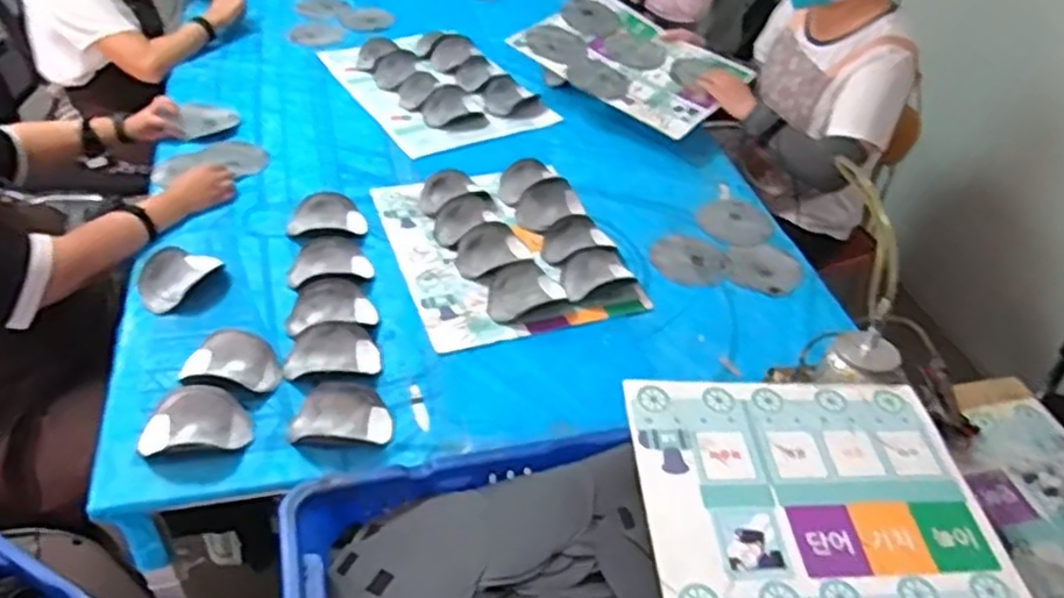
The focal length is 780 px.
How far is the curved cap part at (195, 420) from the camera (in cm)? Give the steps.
Edges: (140, 435), (254, 426)
Physical span ≈ 15.9 cm
Span in pixels = √((254 − 140)² + (435 − 426)²) = 114 px
Depth = focal length × physical span ÷ span in pixels = 780 × 15.9 ÷ 114 = 108.8 cm
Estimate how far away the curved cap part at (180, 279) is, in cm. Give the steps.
Edges: (151, 312), (214, 257)
Physical span ≈ 13.8 cm
Span in pixels = √((214 − 151)² + (312 − 257)²) = 84 px
Depth = focal length × physical span ÷ span in pixels = 780 × 13.8 ÷ 84 = 128.1 cm
